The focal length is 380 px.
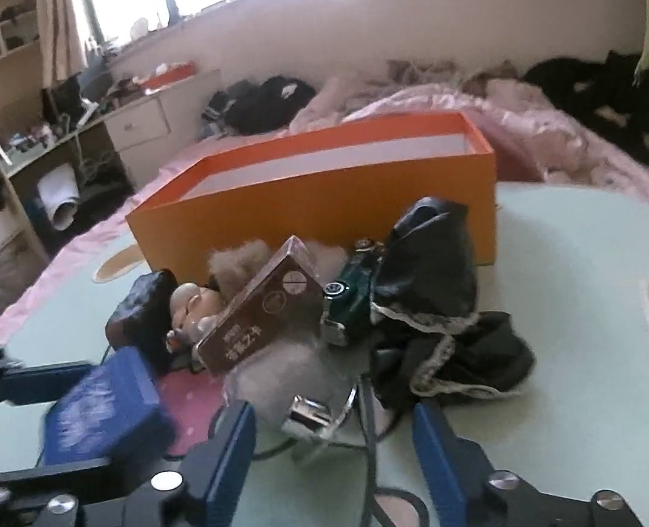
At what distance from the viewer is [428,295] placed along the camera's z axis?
13.4 centimetres

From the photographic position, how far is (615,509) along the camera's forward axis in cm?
4.8

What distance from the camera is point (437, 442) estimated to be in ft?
0.275

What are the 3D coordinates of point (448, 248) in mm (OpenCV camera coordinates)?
(46, -7, 136)

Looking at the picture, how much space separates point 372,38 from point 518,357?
4.039 ft

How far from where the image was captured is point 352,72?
1.148 metres

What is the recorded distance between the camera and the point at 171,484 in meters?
0.065

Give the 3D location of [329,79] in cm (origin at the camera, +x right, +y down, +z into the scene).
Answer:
(1.1, -62.7, 116.2)

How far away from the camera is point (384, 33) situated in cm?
106.3

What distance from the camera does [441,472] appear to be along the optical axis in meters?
0.076

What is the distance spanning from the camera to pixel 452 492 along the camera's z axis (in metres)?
0.068

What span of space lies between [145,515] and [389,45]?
4.326 feet

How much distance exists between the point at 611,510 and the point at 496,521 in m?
0.027

